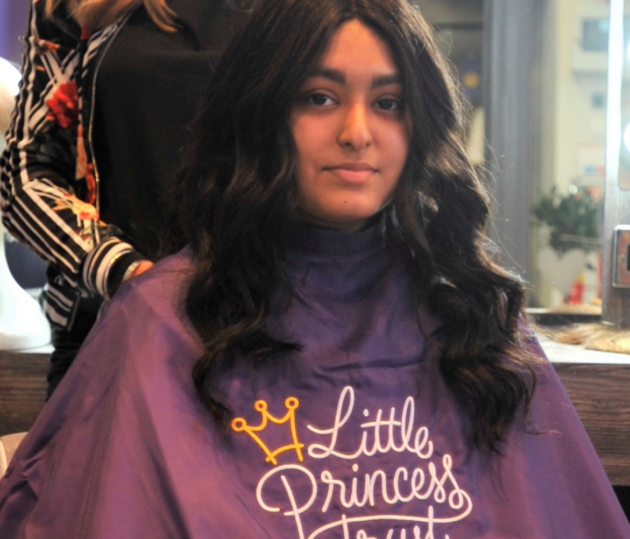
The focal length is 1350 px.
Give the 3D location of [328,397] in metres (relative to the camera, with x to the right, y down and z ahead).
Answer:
(0.01, 0.12, 1.28)

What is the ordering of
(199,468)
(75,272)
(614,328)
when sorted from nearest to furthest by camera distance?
(199,468) → (75,272) → (614,328)

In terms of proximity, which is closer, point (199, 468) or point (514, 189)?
point (199, 468)

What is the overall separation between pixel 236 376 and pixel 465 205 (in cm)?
29

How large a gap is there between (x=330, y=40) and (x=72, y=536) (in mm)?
504

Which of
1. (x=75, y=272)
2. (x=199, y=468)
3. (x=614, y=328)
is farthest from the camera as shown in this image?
(x=614, y=328)

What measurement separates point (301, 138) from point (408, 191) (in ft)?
0.40

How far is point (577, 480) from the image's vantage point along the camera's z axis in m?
1.31

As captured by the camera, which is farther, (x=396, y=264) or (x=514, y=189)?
(x=514, y=189)

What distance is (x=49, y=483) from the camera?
1247 mm

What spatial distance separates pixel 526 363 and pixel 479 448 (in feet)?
0.35

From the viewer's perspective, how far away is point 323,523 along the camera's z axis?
47.8 inches

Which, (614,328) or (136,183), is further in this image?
(614,328)

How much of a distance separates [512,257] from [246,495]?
1158 millimetres

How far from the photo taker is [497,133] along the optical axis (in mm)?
2266

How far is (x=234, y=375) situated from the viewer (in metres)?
1.27

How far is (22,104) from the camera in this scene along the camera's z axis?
159 cm

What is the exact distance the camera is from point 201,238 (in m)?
1.31

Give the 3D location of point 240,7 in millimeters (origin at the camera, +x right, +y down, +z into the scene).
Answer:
(-85, -299, 1532)

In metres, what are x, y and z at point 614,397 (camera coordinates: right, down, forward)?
(0.43, 0.19, 1.94)

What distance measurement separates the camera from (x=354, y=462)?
125cm

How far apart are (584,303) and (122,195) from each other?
1.00 meters

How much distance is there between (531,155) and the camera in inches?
89.5
